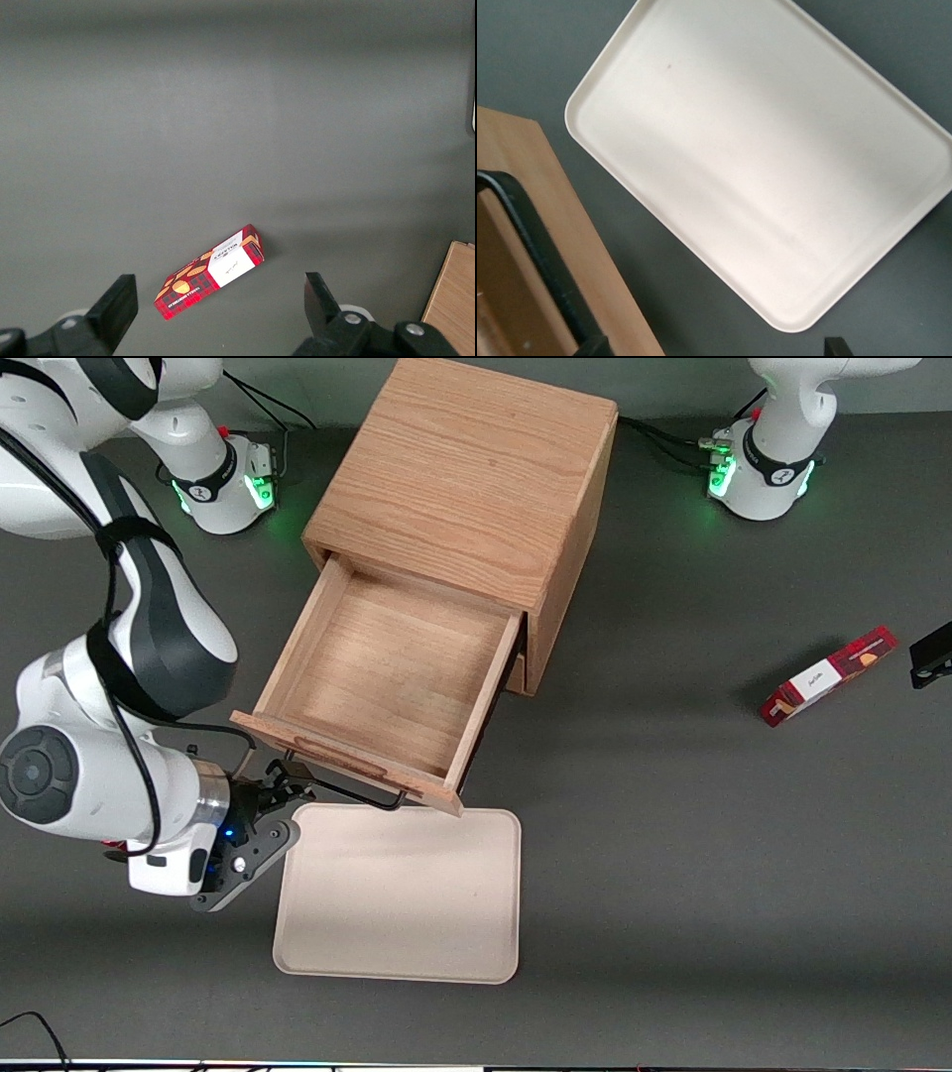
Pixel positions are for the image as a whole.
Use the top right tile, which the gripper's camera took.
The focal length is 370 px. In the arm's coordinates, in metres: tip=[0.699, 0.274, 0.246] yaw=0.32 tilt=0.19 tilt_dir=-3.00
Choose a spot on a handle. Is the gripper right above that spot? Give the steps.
Handle: at (527, 243)
Going straight down, the gripper lands at: (772, 242)
Gap right in the image ≈ -0.089 m
Gap up in the image ≈ 0.042 m
Image right, in the arm's axes = (cos(yaw), sin(yaw)) = (cos(0.32), sin(0.32)) = (0.949, 0.315)
Image up, in the arm's axes = (-sin(yaw), cos(yaw)) = (-0.315, 0.949)
Move = gap right × image right + gap up × image up = -0.089 × (0.949, 0.315) + 0.042 × (-0.315, 0.949) = (-0.098, 0.012) m
New position = tip + move = (0.699, 0.274) + (-0.098, 0.012) = (0.601, 0.286) m
Distance to move = √((-0.098)² + 0.012²) = 0.099 m
Lined up (within 0.02 m)? 0.099 ≥ 0.02, so no
